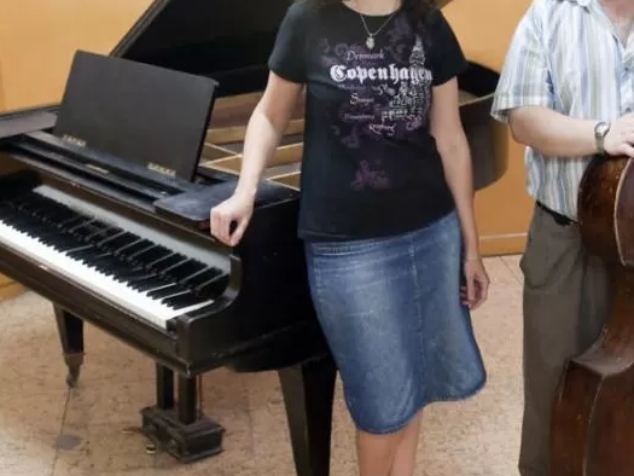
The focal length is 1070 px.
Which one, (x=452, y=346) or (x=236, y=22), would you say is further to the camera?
(x=236, y=22)

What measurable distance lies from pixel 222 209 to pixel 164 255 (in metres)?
0.35

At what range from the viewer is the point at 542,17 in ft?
6.74

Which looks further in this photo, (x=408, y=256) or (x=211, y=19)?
(x=211, y=19)

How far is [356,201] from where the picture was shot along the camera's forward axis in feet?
6.64

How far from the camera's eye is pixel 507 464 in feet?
9.06

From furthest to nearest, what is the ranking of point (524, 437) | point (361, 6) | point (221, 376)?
1. point (221, 376)
2. point (524, 437)
3. point (361, 6)

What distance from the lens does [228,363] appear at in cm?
211

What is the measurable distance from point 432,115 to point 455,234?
249 millimetres

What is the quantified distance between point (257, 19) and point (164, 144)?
0.67m

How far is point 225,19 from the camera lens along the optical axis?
283cm

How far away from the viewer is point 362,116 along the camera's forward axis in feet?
6.56

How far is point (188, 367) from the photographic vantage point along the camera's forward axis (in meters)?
2.07

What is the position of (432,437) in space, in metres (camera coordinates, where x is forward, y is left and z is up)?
(2.91, -0.32, -0.55)

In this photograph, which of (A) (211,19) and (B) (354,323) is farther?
(A) (211,19)

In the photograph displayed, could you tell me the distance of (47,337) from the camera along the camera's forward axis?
3706 millimetres

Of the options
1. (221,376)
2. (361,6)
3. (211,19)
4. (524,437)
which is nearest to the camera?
(361,6)

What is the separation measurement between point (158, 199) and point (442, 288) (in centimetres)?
61

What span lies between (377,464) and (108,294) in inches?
26.4

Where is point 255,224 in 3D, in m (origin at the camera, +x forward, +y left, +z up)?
(2.07, 0.12, 0.03)

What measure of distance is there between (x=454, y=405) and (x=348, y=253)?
3.86 feet

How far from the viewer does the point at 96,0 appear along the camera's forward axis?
3.86m

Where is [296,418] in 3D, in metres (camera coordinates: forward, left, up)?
(2.34, 0.04, -0.39)
